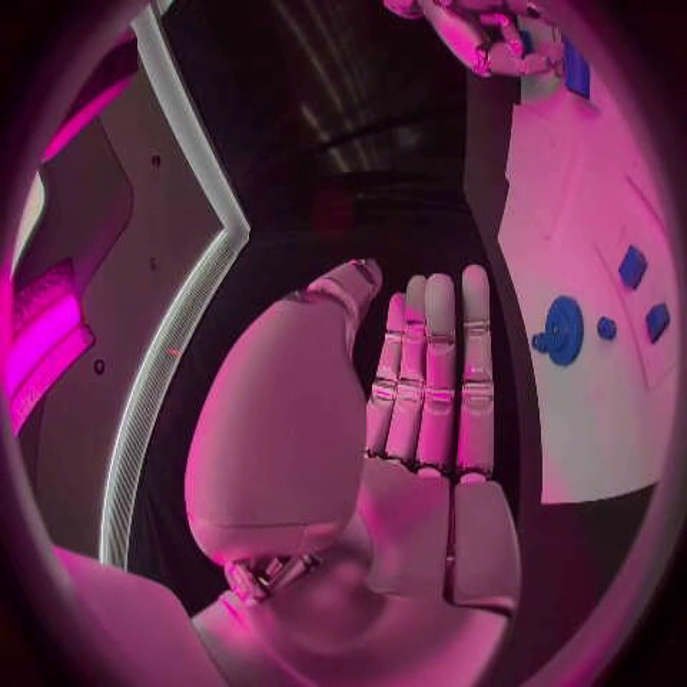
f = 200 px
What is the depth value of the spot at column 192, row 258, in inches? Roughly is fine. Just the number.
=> 45
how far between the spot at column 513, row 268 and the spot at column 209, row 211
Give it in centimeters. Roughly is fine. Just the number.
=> 184
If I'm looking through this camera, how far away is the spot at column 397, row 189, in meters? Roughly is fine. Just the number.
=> 1.03
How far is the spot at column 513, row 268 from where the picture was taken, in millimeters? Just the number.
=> 254
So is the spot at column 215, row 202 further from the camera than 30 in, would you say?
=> Yes
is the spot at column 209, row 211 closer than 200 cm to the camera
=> Yes
